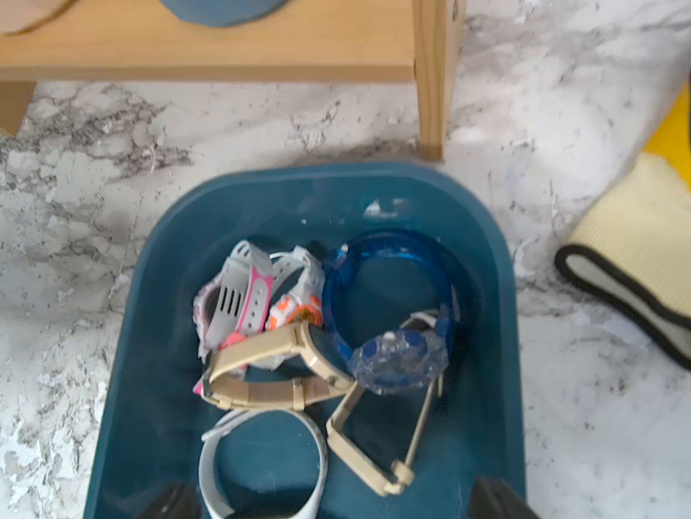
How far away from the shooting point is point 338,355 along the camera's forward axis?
20.2 cm

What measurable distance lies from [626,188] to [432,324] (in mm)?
114

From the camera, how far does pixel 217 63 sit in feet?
0.635

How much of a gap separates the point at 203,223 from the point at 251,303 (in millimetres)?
44

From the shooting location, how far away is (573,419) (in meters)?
0.185

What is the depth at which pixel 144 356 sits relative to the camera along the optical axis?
0.174 m

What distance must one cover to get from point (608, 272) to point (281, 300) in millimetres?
151

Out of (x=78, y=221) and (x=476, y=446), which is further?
(x=78, y=221)

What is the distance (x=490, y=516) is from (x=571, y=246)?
0.147 metres

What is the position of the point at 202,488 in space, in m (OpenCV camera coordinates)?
(-0.072, 0.107, 0.187)

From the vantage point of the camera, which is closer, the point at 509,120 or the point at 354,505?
the point at 354,505

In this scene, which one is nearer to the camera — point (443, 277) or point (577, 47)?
point (443, 277)

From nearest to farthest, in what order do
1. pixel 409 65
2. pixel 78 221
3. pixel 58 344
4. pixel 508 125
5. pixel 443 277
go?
pixel 409 65, pixel 443 277, pixel 508 125, pixel 58 344, pixel 78 221

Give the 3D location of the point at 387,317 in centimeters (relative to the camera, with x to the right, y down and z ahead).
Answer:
(2.2, 3.0, 21.2)

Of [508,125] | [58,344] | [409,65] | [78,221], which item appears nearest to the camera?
[409,65]

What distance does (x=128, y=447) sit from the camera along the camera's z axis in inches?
6.42

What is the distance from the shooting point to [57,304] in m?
0.264

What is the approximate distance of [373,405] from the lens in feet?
0.658

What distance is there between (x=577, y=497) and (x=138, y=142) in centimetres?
33.6

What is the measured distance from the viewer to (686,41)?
22.8 cm

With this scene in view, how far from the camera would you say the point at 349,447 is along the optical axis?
169 mm

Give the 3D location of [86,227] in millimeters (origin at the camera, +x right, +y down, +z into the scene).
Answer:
(-192, -22, 279)

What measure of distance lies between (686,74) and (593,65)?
4.3 cm
